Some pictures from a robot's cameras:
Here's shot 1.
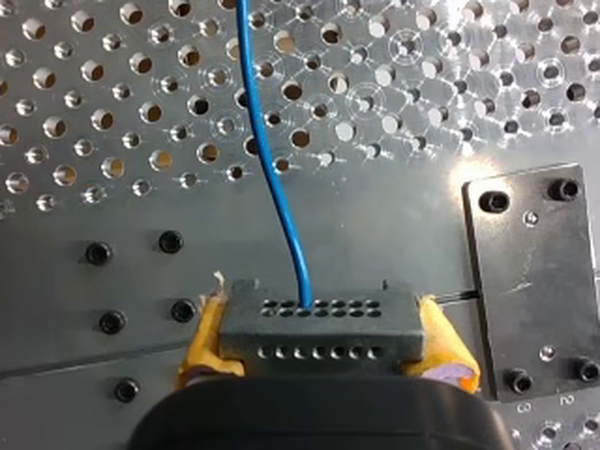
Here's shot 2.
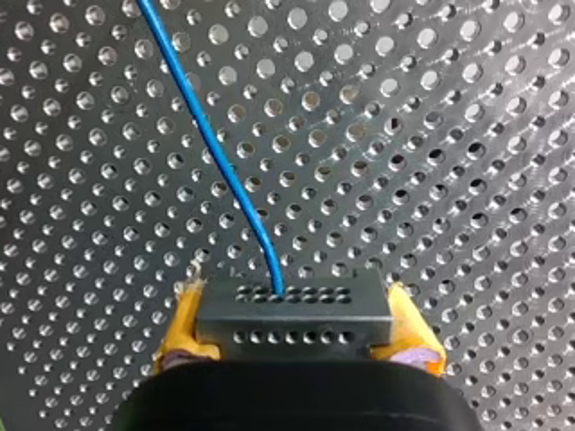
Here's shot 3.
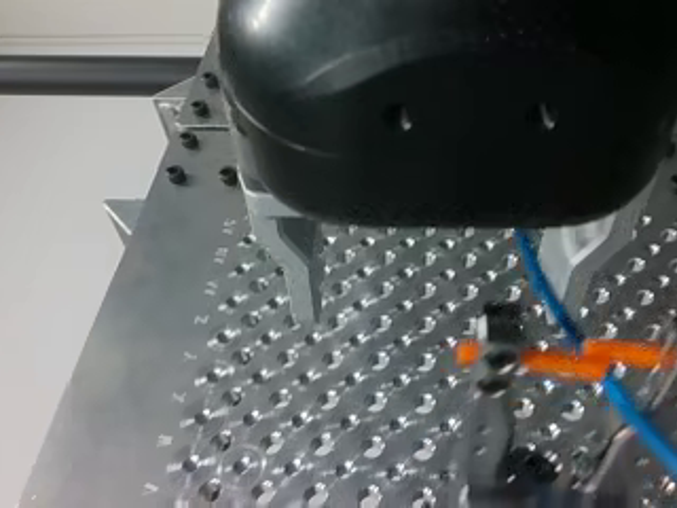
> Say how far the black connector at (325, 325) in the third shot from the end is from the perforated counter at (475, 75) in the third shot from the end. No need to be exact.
17 cm
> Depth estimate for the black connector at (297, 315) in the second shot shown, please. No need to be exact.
11 cm
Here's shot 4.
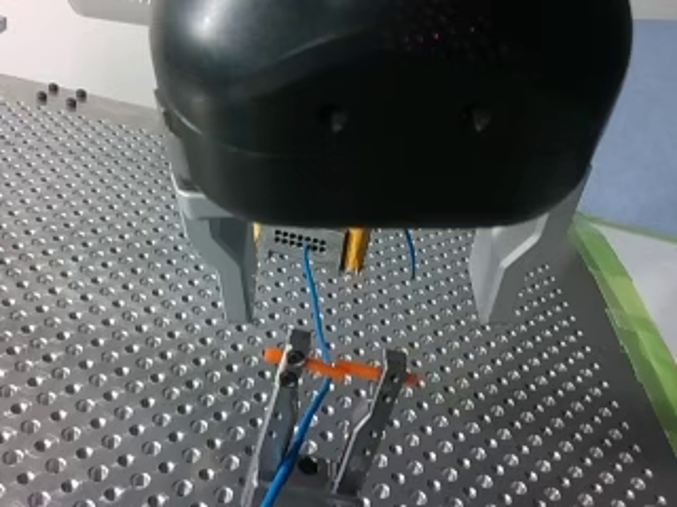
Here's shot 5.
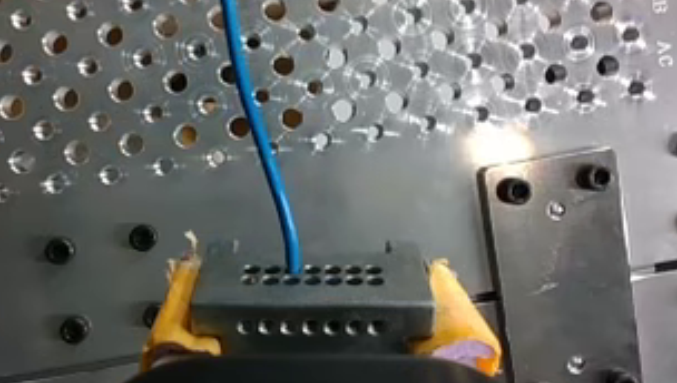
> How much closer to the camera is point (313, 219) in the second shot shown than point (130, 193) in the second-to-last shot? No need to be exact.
22 cm
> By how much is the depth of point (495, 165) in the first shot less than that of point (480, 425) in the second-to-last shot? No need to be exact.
15 cm
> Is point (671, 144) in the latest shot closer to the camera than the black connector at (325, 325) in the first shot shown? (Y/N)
N
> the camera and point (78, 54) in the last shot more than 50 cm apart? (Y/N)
N
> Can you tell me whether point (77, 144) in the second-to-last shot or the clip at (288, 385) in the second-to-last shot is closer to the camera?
the clip at (288, 385) in the second-to-last shot
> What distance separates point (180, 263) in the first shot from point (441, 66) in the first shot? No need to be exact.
14 cm
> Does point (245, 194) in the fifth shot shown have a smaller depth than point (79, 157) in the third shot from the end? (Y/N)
Y
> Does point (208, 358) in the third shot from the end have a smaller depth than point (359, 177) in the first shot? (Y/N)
N
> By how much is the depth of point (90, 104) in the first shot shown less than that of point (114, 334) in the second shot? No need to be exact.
12 cm
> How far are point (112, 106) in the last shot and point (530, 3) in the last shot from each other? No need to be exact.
16 cm
